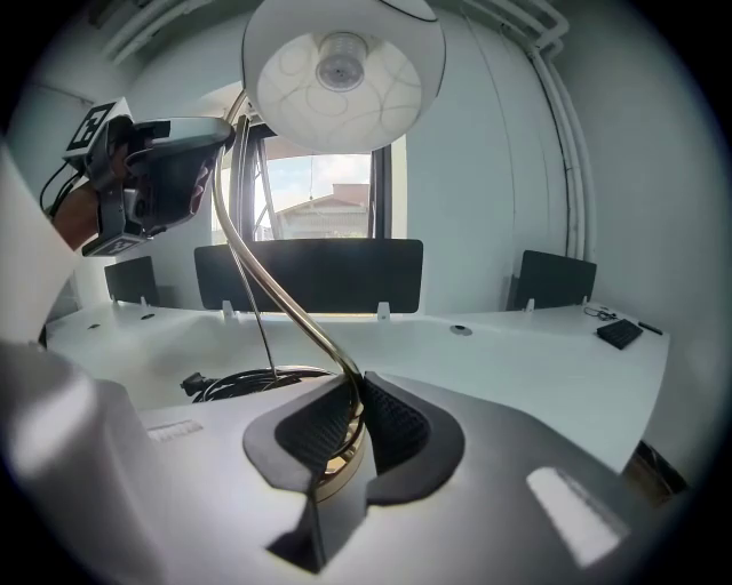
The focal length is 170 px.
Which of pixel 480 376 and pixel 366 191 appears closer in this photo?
pixel 480 376

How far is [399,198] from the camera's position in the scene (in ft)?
2.00

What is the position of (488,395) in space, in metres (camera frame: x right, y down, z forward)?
(0.213, 0.182, 0.231)

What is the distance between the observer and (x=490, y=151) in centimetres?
50.3

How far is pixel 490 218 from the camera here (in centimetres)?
57.2

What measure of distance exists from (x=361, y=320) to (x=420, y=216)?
0.40 metres

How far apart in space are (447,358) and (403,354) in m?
0.10

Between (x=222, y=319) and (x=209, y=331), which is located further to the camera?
(x=222, y=319)

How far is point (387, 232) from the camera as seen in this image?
2.567 ft

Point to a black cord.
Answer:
[230,383]

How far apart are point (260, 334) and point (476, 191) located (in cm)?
88.5

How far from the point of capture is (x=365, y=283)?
1.688ft

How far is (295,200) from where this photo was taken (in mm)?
795

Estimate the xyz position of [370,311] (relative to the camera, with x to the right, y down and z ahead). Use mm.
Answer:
(16, 68, 539)

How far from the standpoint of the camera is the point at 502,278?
25.07 inches

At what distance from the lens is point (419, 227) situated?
55.3 cm

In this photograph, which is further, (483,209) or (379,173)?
(379,173)

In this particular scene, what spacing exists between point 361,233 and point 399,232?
1.026 ft
